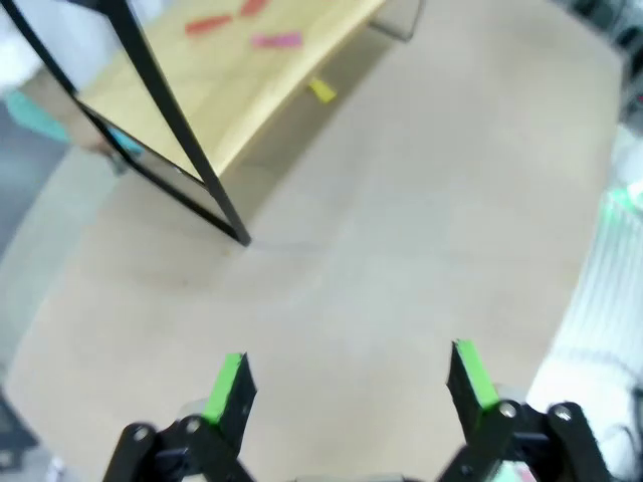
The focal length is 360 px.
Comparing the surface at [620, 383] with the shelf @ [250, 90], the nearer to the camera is the shelf @ [250, 90].
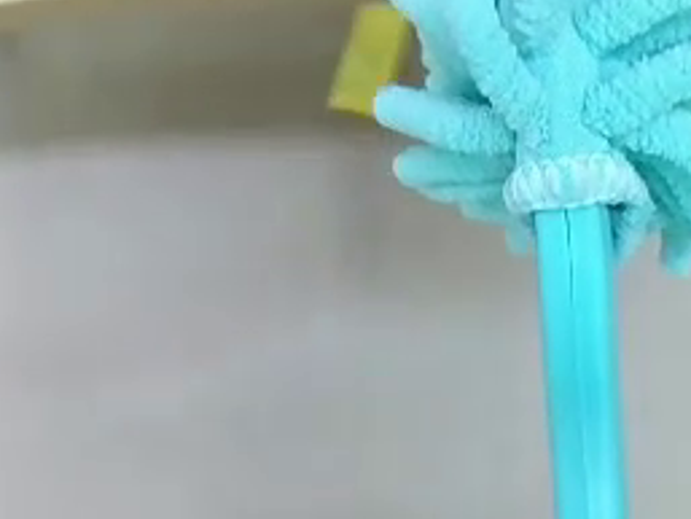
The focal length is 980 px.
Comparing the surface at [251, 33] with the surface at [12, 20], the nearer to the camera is the surface at [12, 20].
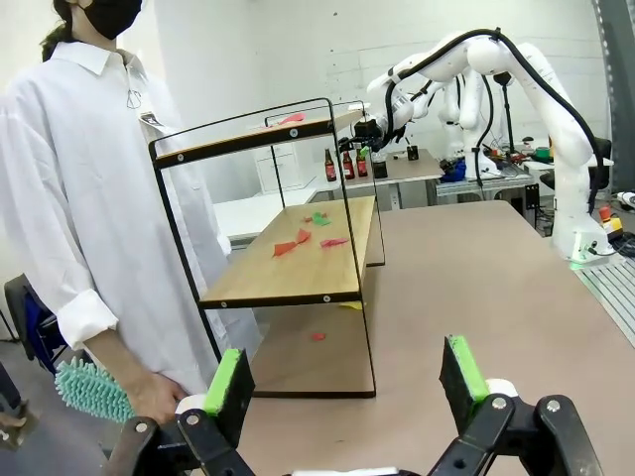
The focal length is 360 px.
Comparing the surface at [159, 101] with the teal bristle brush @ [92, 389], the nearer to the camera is the teal bristle brush @ [92, 389].
